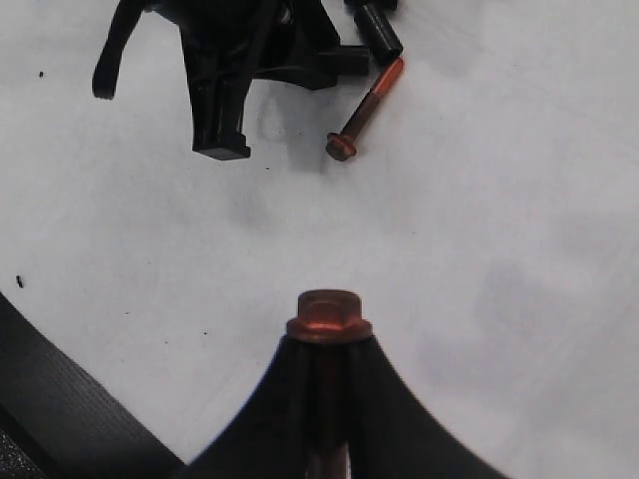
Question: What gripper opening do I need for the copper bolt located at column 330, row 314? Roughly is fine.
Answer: 15 mm.

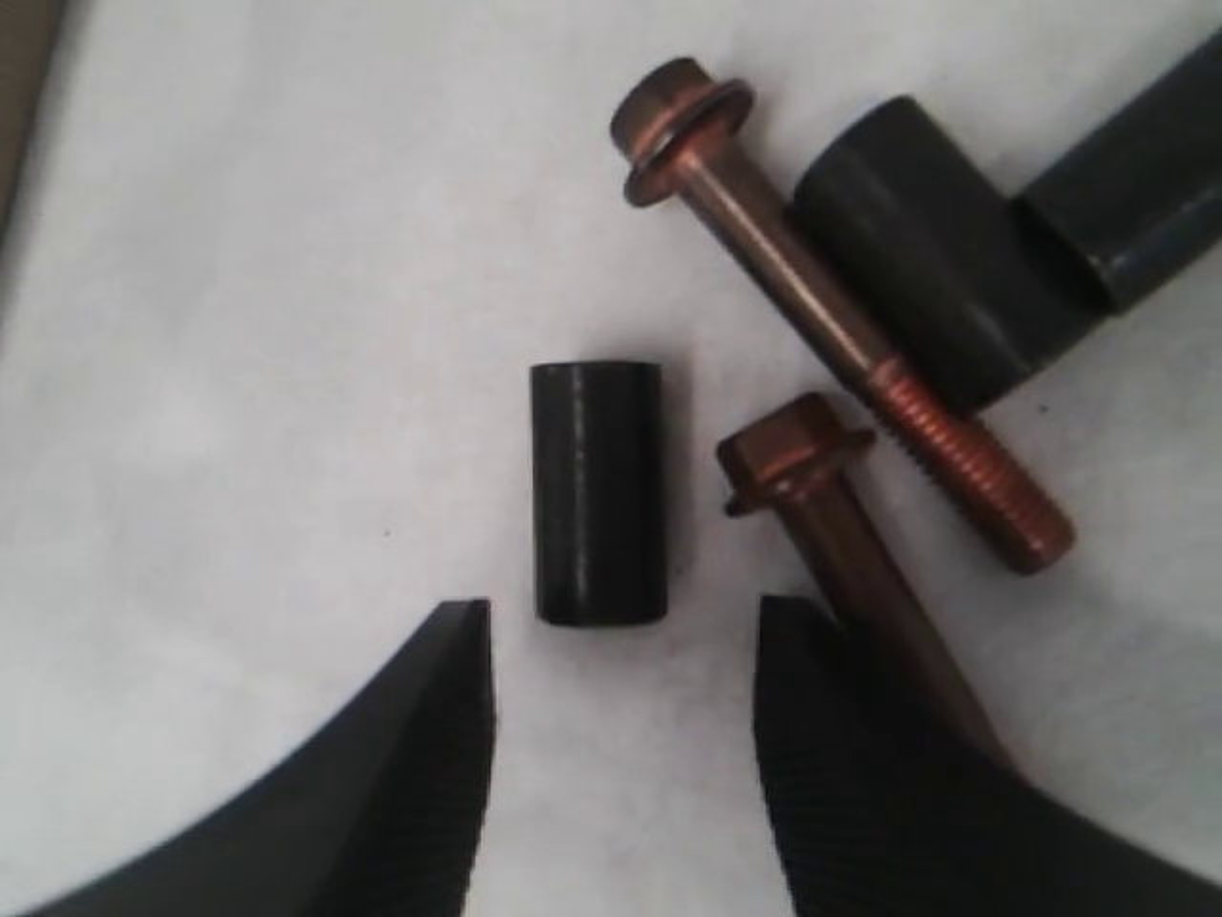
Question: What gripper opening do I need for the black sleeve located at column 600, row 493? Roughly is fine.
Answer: 17 mm.

